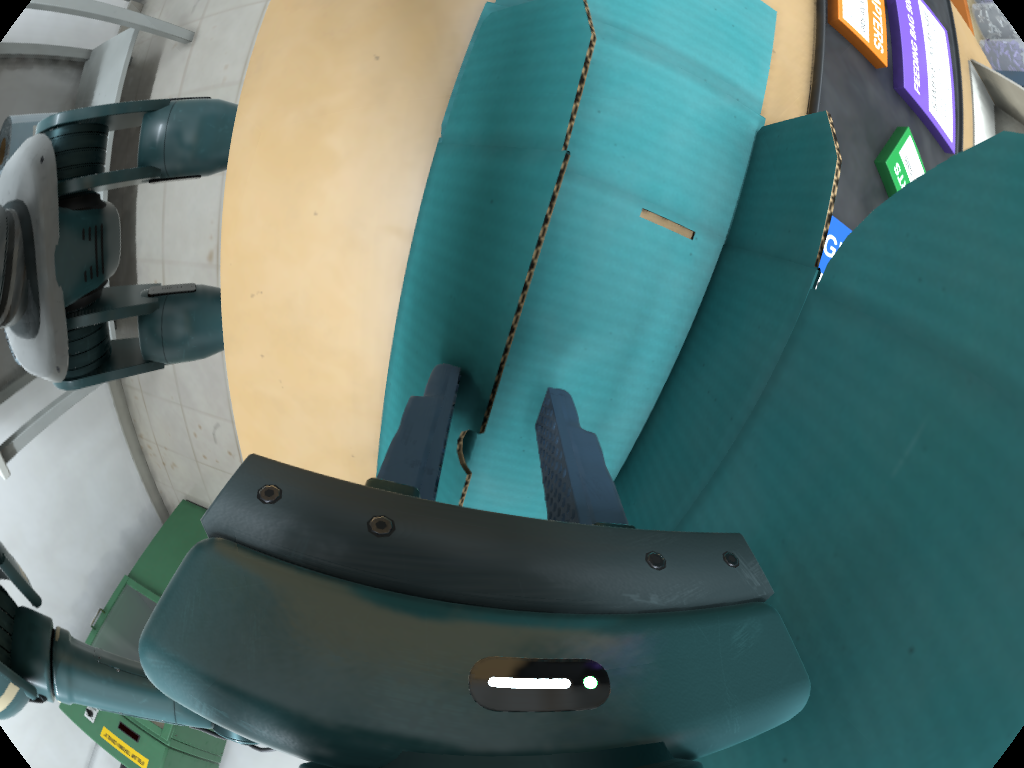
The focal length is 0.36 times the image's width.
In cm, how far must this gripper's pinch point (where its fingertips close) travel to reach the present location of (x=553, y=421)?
3.0

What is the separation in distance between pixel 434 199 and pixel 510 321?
73 millimetres

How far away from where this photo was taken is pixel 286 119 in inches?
5.17

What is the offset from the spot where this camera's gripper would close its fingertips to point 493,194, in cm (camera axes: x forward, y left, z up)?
(-3.0, 0.2, 7.4)

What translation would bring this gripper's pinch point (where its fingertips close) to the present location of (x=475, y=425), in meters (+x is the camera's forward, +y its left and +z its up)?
(-0.008, 0.009, -0.011)

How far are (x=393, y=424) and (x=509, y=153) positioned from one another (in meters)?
0.148

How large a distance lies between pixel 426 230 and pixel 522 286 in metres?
0.066

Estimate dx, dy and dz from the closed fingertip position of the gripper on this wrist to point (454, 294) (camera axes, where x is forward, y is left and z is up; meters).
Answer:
(-0.008, 0.018, 0.041)

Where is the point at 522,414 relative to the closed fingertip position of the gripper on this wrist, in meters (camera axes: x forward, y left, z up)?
(0.056, -0.011, -0.012)

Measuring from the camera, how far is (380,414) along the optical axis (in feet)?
0.689

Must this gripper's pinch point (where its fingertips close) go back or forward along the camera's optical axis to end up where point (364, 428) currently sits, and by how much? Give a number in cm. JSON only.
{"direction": "forward", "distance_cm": 6.2}

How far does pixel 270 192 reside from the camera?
149 millimetres

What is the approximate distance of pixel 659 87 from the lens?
0.129 metres

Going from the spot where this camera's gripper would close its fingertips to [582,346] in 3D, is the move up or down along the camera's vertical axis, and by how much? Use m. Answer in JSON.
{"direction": "up", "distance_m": 0.025}

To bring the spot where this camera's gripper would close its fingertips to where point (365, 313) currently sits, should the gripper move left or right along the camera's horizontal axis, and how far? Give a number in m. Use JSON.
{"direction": "left", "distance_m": 0.072}

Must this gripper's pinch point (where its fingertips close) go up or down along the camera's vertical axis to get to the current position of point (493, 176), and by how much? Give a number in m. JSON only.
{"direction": "up", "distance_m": 0.082}

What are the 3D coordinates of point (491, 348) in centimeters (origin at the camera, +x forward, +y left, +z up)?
(13.3, 0.7, 1.3)

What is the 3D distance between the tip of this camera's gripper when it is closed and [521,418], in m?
0.060

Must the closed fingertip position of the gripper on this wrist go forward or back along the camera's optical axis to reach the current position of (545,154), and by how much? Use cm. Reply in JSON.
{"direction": "back", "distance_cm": 4.8}

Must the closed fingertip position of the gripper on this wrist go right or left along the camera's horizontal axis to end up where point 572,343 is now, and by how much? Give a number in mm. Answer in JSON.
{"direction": "right", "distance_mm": 37}
